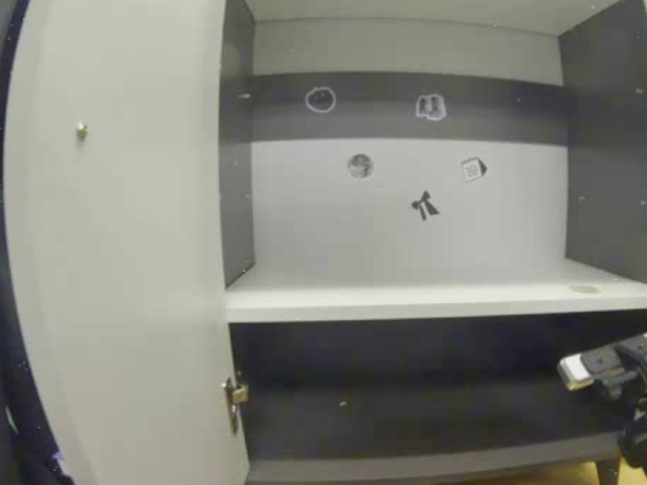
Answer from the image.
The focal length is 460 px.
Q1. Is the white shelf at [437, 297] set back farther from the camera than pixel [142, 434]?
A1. yes

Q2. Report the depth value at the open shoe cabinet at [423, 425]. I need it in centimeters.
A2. 48.9

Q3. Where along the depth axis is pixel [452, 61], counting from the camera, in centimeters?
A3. 63.0

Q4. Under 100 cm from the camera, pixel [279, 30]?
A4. yes

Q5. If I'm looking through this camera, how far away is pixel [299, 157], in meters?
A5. 0.647

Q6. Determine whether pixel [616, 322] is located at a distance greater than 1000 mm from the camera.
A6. no

